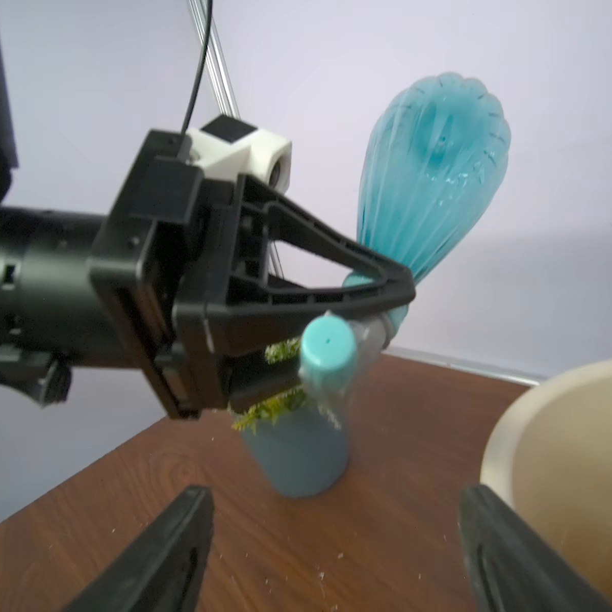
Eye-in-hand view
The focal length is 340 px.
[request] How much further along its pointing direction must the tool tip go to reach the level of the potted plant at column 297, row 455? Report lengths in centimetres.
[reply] 20.5 cm
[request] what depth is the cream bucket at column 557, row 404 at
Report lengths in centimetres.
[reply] 20.0 cm
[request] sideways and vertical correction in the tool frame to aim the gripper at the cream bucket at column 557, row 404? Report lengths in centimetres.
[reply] 13.4 cm right / 4.8 cm down
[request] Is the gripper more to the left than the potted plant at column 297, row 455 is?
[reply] No
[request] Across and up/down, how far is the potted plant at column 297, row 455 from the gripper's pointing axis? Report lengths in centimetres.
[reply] 2.7 cm left / 21.3 cm down
